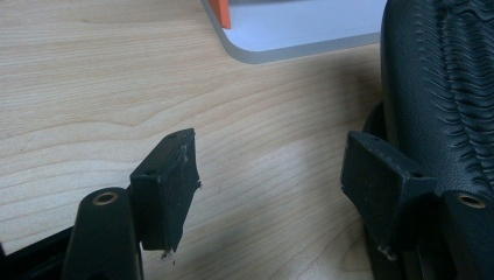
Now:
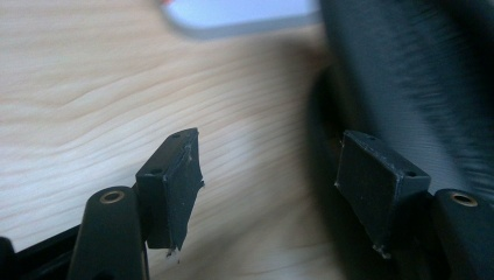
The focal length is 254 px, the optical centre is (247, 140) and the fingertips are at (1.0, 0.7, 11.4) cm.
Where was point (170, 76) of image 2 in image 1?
[228, 98]
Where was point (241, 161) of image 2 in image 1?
[296, 182]
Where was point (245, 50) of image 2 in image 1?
[300, 71]
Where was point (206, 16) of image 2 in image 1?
[262, 41]
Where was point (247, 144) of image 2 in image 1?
[301, 165]
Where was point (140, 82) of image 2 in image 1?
[201, 103]
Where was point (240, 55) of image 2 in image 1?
[295, 76]
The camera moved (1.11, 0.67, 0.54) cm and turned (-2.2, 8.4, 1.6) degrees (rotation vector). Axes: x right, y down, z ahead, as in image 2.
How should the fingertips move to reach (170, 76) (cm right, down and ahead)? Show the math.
Match in image 1: (228, 98)
Lens distortion: small
With the camera's turn undone = (228, 98) rotated by (2.2, -8.4, -1.6) degrees = (188, 88)
Shift in x = 188 - 170 = 18 px
Pixels from centre = 188 - 247 = -59 px
Depth = (focal length · move right - pixels from centre · move ahead) / shift = (254 · 1.11 - (-59) · 0.54) / 18 = (281.94 - (-31.86)) / 18 = 313.8 / 18 = 17.4 cm
Right of the camera = (x - centre x) · depth / focal length = (170 - 247) · 17.4 / 254 = -5.3 cm
Down from the camera = (y - centre y) · depth / focal length = (76 - 140) · 17.4 / 254 = -4.4 cm
From the fingertips = (right, down, depth) - fingertips = (-5.3, -4.4, 17.4) - (1.0, 0.7, 11.4) = (-6.3, -5.1, 6.0) cm
Would the fingertips close on that exact spot? no
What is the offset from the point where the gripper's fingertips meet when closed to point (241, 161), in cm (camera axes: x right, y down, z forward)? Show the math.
Match in image 1: (296, 182)
Lens distortion: small
With the camera's turn undone = (296, 182) rotated by (2.2, -8.4, -1.6) degrees = (259, 171)
Shift in x = 259 - 241 = 18 px
Pixels from centre = 259 - 247 = 12 px
Depth = (focal length · move right - pixels from centre · move ahead) / shift = (254 · 1.11 - 12 · 0.54) / 18 = (281.94 - 6.48) / 18 = 275.46 / 18 = 15.3 cm
Right of the camera = (x - centre x) · depth / focal length = (241 - 247) · 15.3 / 254 = -0.4 cm
Down from the camera = (y - centre y) · depth / focal length = (161 - 140) · 15.3 / 254 = 1.3 cm
From the fingertips = (right, down, depth) - fingertips = (-0.4, 1.3, 15.3) - (1.0, 0.7, 11.4) = (-1.4, 0.6, 3.9) cm
Would the fingertips close on that exact spot? no
